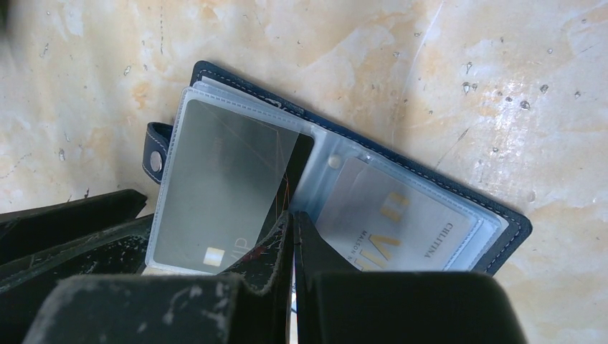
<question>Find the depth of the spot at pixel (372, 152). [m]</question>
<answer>0.131 meters</answer>
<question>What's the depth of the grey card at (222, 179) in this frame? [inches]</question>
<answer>5.4 inches</answer>
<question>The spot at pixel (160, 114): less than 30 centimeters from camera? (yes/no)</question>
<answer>yes</answer>
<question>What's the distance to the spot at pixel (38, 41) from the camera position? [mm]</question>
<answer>181 millimeters</answer>
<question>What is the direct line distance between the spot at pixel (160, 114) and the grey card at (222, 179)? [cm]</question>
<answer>6.1 centimeters</answer>
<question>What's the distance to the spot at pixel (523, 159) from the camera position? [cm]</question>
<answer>11.7 centimeters</answer>
